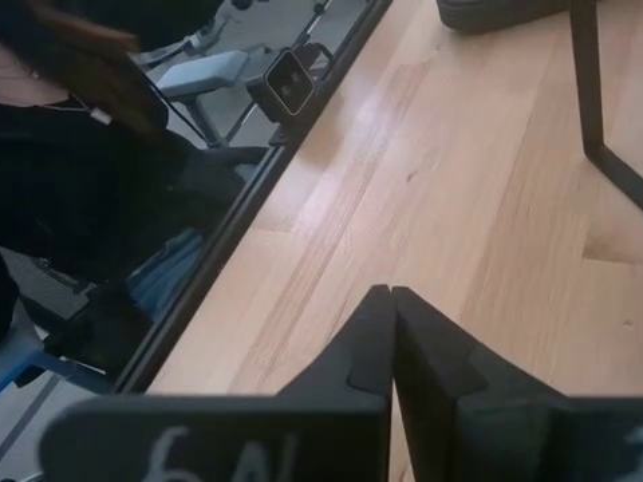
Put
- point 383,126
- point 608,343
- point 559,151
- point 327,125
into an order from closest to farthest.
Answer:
point 608,343 < point 559,151 < point 383,126 < point 327,125

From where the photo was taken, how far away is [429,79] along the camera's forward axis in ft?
1.11

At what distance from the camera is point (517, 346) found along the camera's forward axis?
7.34 inches

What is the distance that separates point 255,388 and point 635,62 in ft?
0.95

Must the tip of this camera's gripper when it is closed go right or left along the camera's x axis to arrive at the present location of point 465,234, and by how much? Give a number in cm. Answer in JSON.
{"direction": "right", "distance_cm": 6.0}

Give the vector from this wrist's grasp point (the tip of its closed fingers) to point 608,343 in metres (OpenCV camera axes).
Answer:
(0.098, 0.023, 0.060)

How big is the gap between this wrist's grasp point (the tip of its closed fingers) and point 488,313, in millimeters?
113

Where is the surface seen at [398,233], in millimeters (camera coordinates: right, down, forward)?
(47, -4, 262)

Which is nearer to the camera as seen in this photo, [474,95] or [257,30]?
[474,95]

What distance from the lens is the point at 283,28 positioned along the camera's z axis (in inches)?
103.73

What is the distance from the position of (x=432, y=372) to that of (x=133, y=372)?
292 mm

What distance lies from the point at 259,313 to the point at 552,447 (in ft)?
0.84

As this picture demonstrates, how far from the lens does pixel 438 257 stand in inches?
9.28

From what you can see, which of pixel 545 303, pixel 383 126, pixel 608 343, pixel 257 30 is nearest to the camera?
pixel 608 343

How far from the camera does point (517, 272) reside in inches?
8.12

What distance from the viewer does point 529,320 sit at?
190mm

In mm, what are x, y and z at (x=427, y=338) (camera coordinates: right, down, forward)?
(19, 17, 76)

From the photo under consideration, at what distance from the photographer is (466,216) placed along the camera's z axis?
0.24 meters

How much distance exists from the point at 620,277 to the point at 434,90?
0.659ft

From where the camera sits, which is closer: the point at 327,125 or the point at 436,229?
the point at 436,229

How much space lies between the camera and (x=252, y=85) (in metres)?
0.36

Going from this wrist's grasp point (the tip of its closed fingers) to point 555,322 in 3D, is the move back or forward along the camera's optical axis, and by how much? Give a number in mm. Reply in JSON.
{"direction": "forward", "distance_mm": 76}

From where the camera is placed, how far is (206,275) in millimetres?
334

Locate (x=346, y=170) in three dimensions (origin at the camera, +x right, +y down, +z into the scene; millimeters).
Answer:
(19, -52, 324)

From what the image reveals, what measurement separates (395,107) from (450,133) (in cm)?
6.5

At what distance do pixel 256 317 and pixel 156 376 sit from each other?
82mm

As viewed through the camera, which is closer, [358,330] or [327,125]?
[358,330]
